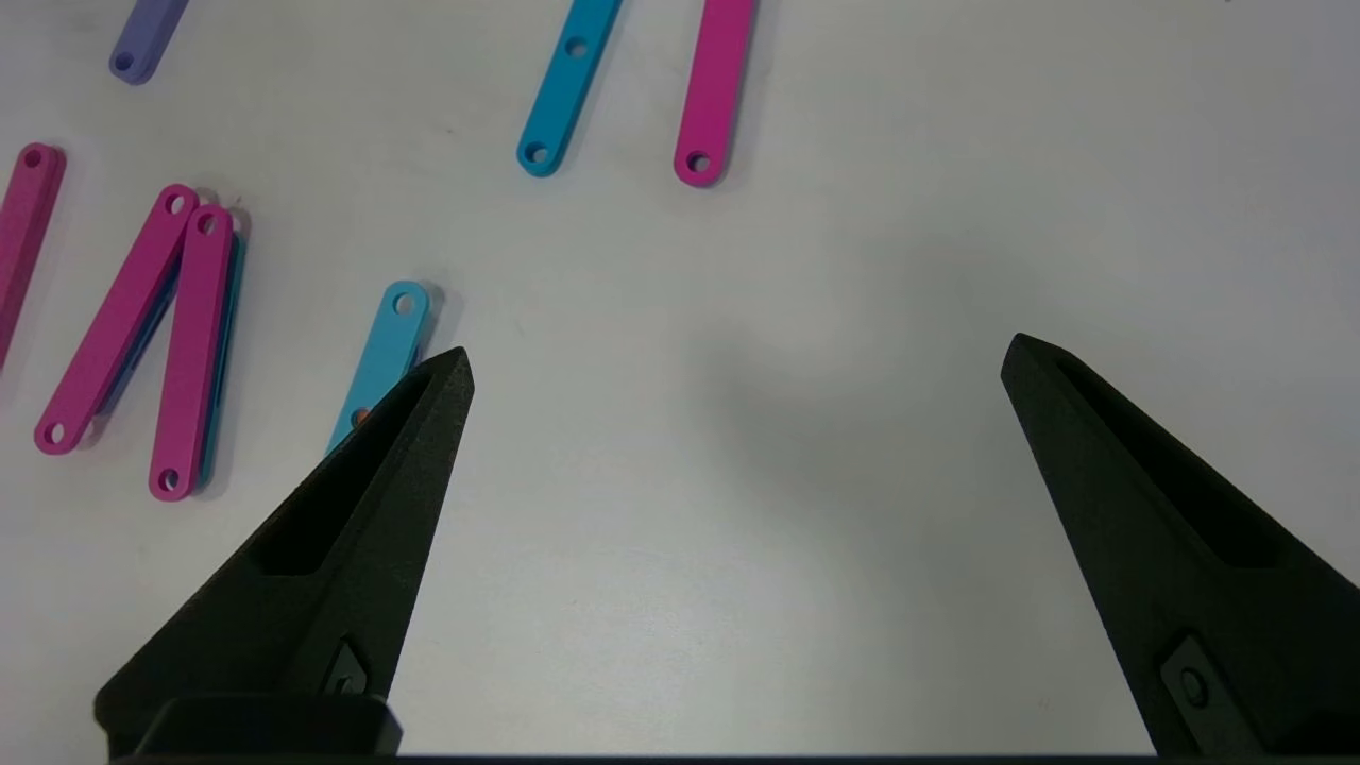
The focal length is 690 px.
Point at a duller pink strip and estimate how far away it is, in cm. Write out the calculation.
Pixel: (205, 267)
Endpoints: (170, 500), (215, 204)
Size in pixels = √((215 − 170)² + (500 − 204)²) = 299 px
Physical size ≈ 12.8 cm
Depth = focal length × physical size / size in pixels = 690 × 12.8 / 299 = 29.5 cm
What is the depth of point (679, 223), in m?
0.29
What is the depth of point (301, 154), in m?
0.31
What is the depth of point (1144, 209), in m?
0.26
